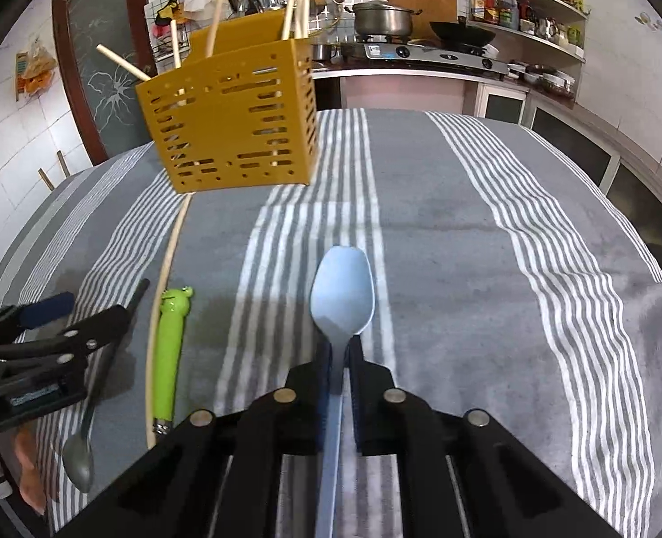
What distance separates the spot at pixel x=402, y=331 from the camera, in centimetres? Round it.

The camera is 13 cm from the spot at pixel x=402, y=331.

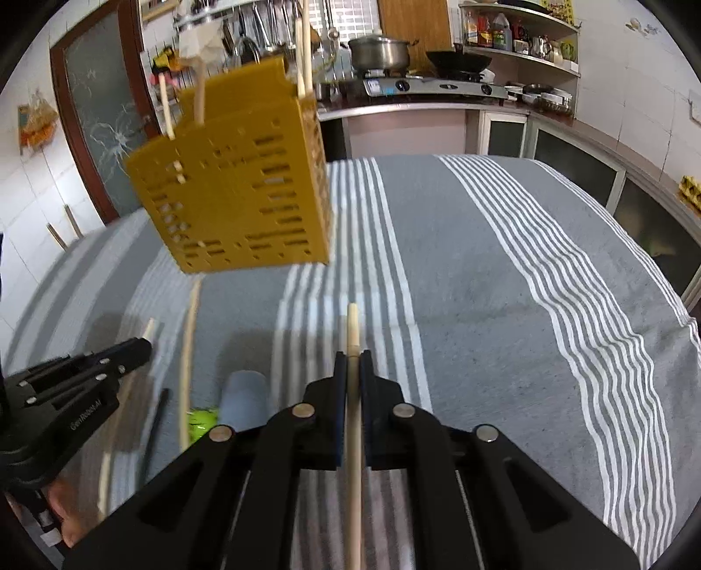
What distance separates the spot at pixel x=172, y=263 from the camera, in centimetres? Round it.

The camera is 24 cm from the spot at pixel x=172, y=263.

